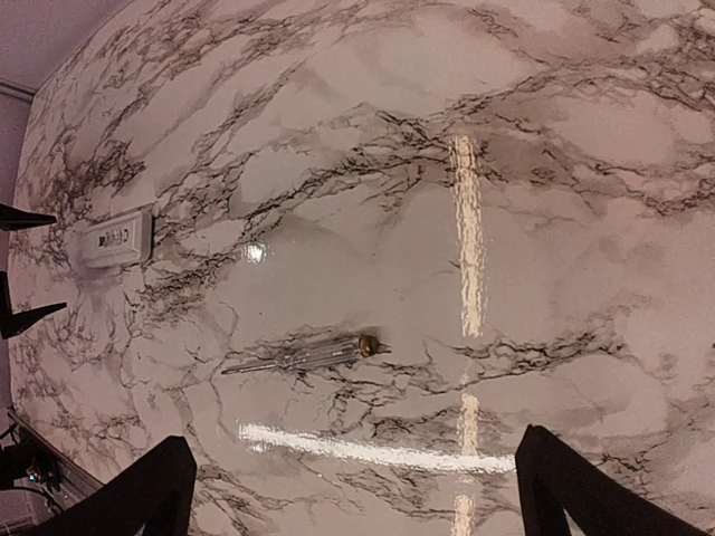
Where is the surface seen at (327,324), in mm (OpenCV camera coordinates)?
(-14, 39, 253)

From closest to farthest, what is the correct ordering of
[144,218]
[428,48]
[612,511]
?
[612,511]
[428,48]
[144,218]

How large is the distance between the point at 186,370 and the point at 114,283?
146 millimetres

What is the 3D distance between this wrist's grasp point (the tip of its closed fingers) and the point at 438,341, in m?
0.137

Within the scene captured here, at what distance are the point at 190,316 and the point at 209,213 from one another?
8.9 centimetres

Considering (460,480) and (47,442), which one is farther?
(47,442)

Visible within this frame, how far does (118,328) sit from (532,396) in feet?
1.271

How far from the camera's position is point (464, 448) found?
8.22 inches

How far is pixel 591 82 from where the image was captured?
18.8cm

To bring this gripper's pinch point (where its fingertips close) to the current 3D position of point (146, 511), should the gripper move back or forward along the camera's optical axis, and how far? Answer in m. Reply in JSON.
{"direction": "back", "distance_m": 0.028}

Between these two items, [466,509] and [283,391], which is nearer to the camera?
[466,509]

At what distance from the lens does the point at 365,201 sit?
0.247 meters

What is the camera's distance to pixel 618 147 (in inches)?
7.12

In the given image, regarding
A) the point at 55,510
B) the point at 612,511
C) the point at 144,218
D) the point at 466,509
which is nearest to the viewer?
the point at 612,511

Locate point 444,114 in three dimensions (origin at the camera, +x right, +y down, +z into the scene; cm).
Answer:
(6.1, -9.6, 22.8)

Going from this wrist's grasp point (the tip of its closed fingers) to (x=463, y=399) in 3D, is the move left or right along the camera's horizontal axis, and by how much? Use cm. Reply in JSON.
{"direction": "right", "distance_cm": 6.5}

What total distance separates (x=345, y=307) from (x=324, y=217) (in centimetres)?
6.3

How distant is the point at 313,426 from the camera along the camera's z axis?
0.828 ft

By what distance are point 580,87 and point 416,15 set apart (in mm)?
129

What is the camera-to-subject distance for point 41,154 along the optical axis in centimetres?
52.5

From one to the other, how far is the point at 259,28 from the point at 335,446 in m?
0.355

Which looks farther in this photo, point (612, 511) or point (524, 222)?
point (524, 222)

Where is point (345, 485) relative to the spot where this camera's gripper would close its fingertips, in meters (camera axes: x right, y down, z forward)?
(-0.004, 0.102, 0.145)

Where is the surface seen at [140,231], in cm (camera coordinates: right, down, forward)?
(-19.5, -3.1, 32.5)

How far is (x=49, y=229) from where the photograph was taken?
0.470m

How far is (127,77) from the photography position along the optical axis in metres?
0.402

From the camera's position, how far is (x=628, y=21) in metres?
0.174
